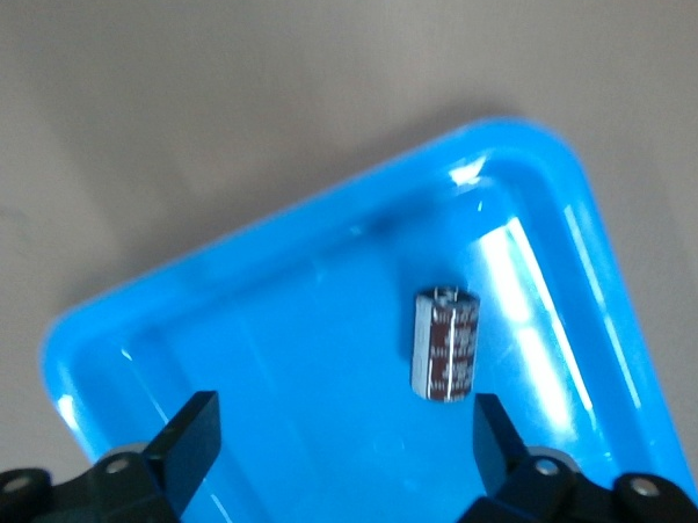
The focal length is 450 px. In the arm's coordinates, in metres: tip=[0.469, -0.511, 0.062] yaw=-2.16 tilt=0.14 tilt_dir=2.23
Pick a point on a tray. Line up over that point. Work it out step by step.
Tray: pixel (291, 350)
Spot straight below the gripper: (359, 344)
Offset right in the image ≈ -0.035 m
Offset up in the image ≈ -0.004 m
Image right, in the arm's axes = (cos(yaw), sin(yaw)) = (cos(-2.16), sin(-2.16)) = (-0.556, -0.831)
Image up, in the arm's axes = (-sin(yaw), cos(yaw)) = (0.831, -0.556)
Move = offset right × image right + offset up × image up = -0.035 × (-0.556, -0.831) + (-0.004) × (0.831, -0.556) = (0.016, 0.031) m
Target = tip + move = (0.469, -0.511) + (0.016, 0.031) = (0.485, -0.480) m
Length of the move = √(0.016² + 0.031²) = 0.035 m
Lined up before the move (within 0.02 m)? 0.035 ≥ 0.02, so no
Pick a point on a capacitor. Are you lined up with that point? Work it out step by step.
Capacitor: pixel (446, 342)
Spot straight below the gripper: (359, 344)
Offset right in the image ≈ 0.040 m
Offset up in the image ≈ 0.014 m
Image right, in the arm's axes = (cos(yaw), sin(yaw)) = (cos(-2.16), sin(-2.16)) = (-0.556, -0.831)
Image up, in the arm's axes = (-sin(yaw), cos(yaw)) = (0.831, -0.556)
Move = offset right × image right + offset up × image up = 0.040 × (-0.556, -0.831) + 0.014 × (0.831, -0.556) = (-0.011, -0.041) m
Target = tip + move = (0.469, -0.511) + (-0.011, -0.041) = (0.458, -0.552) m
Length of the move = √((-0.011)² + (-0.041)²) = 0.042 m
Lined up (within 0.02 m)? 0.042 ≥ 0.02, so no
